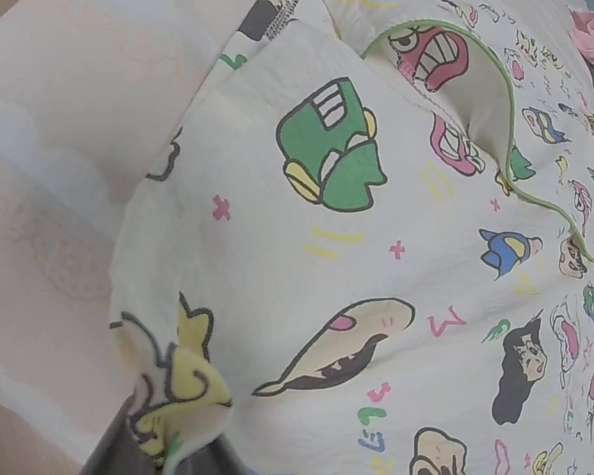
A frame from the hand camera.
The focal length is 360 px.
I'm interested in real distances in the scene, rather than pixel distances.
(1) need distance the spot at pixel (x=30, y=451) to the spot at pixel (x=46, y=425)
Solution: 431 mm
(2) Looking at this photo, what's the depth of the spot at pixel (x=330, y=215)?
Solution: 130 mm
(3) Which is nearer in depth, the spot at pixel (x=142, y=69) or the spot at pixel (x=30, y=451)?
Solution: the spot at pixel (x=142, y=69)
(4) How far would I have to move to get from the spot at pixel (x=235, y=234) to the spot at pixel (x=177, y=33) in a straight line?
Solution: 84 mm
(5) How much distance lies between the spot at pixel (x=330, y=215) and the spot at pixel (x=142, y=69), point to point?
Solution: 85 mm
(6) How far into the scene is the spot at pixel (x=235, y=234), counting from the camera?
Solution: 112 mm
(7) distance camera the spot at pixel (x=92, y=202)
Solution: 96 mm
